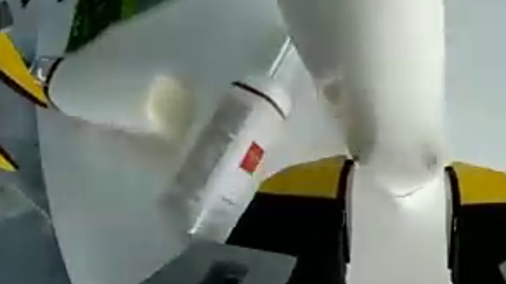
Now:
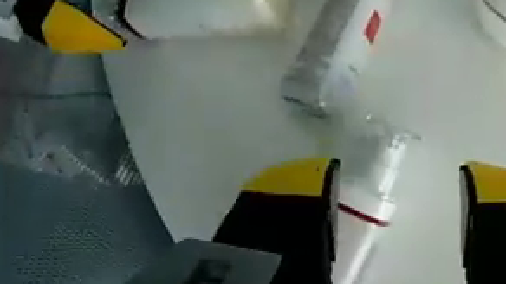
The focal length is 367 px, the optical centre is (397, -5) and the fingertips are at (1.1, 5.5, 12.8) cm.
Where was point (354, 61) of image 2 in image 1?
[228, 192]
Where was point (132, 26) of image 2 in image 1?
[56, 105]
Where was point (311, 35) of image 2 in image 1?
[187, 162]
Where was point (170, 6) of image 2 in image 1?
[91, 90]
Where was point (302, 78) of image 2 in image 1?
[175, 205]
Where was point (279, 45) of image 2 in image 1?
[171, 157]
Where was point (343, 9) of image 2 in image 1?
[220, 140]
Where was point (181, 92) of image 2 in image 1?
[92, 180]
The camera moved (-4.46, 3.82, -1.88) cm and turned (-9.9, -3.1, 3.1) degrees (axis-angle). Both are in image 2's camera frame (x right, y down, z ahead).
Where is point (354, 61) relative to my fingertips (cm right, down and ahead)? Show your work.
In image 1: (228, 192)
Lens distortion: too large to triangulate
Estimated depth ≈ 17.3 cm
Right of the camera = (x − centre x) × depth / focal length = (354 − 397) × 17.3 / 367 = -2.0 cm
Down from the camera = (y − centre y) × depth / focal length = (61 − (-5)) × 17.3 / 367 = 3.1 cm
Offset = (right, down, depth) − fingertips = (-2.0, 3.1, 17.3) − (1.1, 5.5, 12.8) = (-3.1, -2.4, 4.5) cm
Between the fingers? no
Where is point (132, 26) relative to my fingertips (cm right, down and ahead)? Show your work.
In image 1: (56, 105)
Lens distortion: too large to triangulate
Estimated depth ≈ 20.3 cm
Right of the camera ≈ -18.2 cm
Down from the camera ≈ 2.2 cm
Offset = (right, down, depth) − fingertips = (-18.2, 2.2, 20.3) − (1.1, 5.5, 12.8) = (-19.3, -3.3, 7.5) cm
Between the fingers? no
